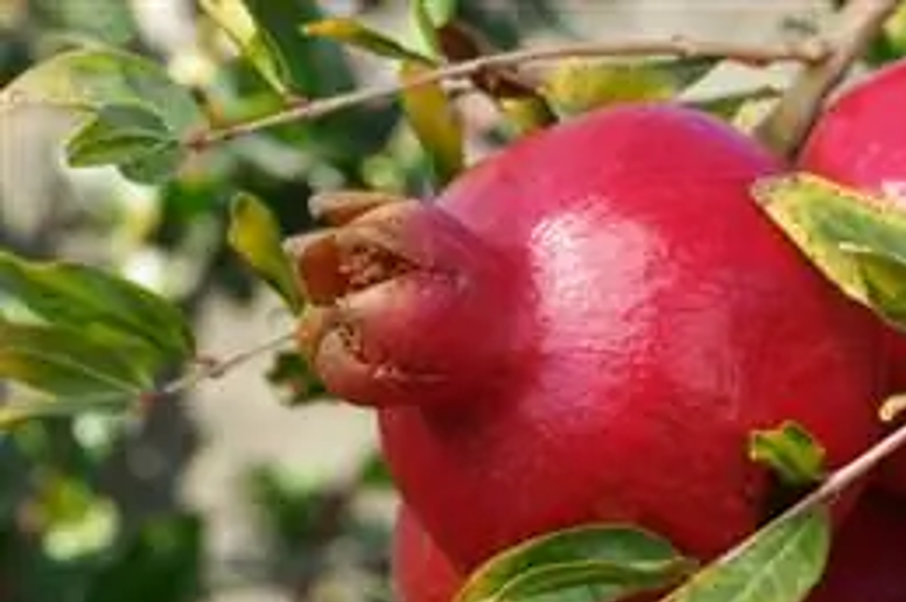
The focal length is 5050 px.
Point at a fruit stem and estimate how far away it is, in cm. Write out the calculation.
Location: (498, 64)
Edges: (183, 141), (820, 43)
Apparent size = sqrt((820 - 183)^2 + (141 - 43)^2) = 644 px
True size ≈ 11.0 cm
Depth = focal length * true size / apparent size = 5050 * 11.0 / 644 = 86.3 cm
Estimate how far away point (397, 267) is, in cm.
79.1
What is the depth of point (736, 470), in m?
0.797
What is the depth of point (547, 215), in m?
0.804
